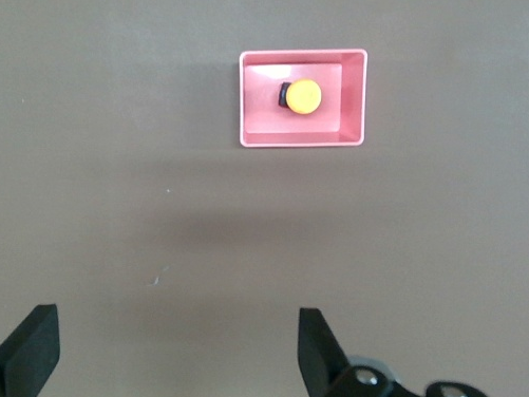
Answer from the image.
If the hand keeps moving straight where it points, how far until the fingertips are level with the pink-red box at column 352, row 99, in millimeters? 350 mm.
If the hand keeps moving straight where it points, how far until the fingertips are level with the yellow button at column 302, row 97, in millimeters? 304 mm.
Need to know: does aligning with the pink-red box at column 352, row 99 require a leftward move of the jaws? No.
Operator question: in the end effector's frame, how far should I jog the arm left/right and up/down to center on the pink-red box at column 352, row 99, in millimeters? Right by 189 mm, then up by 106 mm.
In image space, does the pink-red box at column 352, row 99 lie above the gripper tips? Yes.
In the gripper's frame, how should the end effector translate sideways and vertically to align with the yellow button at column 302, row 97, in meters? Right by 0.117 m, then up by 0.105 m.
